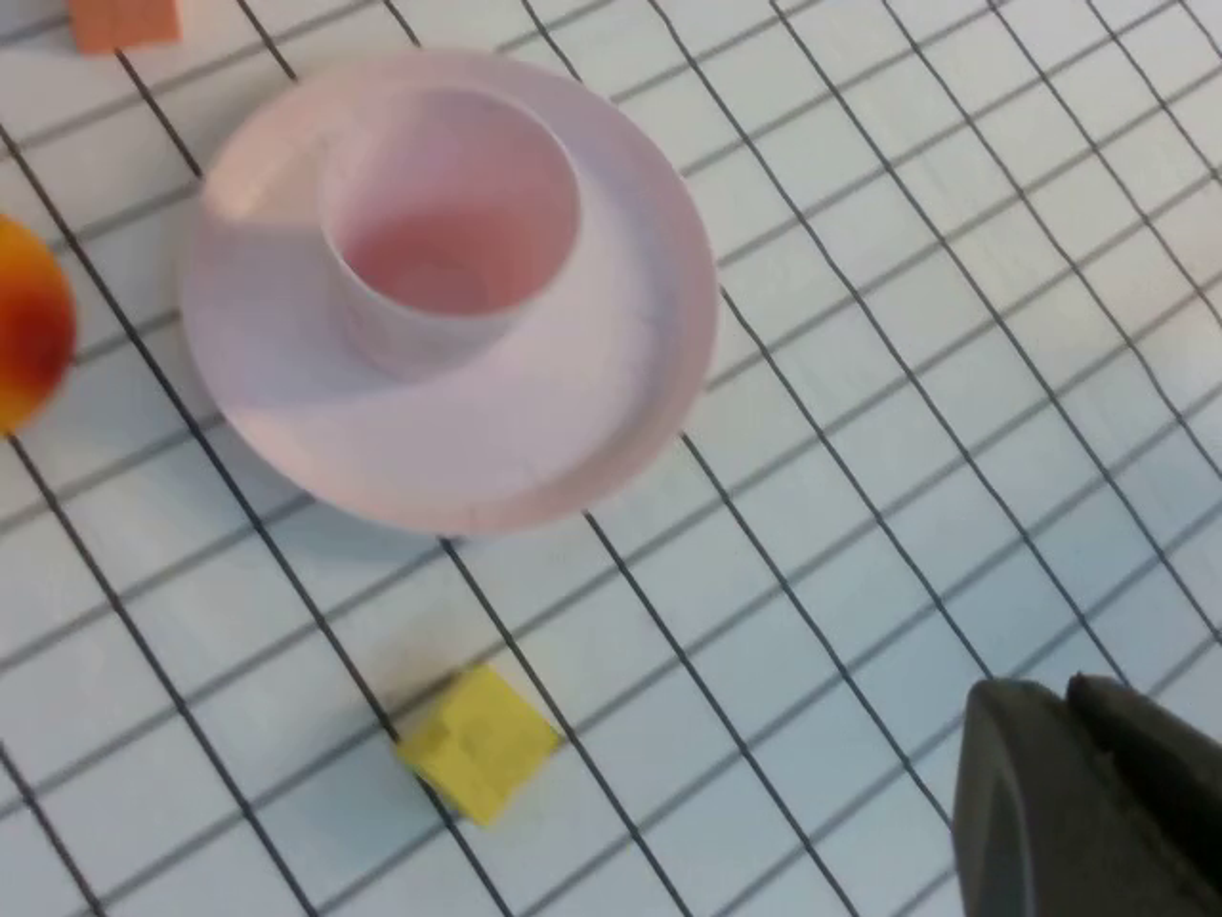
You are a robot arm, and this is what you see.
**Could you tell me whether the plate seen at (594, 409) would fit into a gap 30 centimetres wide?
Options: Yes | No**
Yes

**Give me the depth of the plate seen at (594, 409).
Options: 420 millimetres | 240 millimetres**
420 millimetres

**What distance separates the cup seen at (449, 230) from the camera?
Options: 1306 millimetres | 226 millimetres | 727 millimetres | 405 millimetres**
405 millimetres

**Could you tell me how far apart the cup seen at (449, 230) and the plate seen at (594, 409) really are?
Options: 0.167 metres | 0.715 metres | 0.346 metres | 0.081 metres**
0.081 metres

